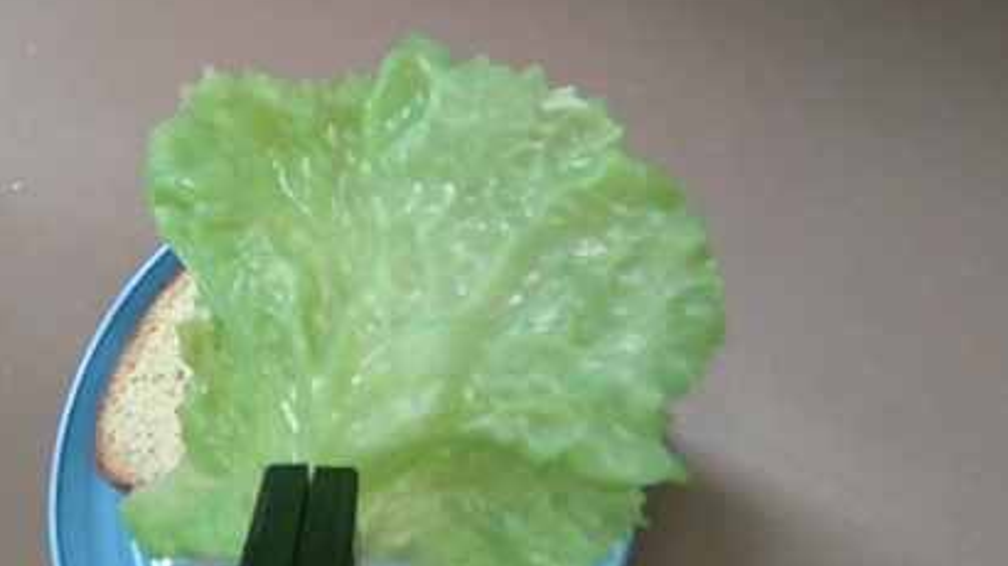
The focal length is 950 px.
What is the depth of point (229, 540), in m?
0.163
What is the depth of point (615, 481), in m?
0.162
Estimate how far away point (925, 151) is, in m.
0.300
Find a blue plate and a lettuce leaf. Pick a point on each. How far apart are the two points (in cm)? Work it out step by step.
Blue plate: at (102, 564), depth ≈ 31.7 cm
Lettuce leaf: at (460, 298), depth ≈ 17.2 cm
Offset across the image ≈ 15.2 cm
Depth offset = 31.7 − 17.2 = 14.5 cm
Distance = √(offset across the image² + depth offset²) = √(15.2² + 14.5²) = 21.0 cm
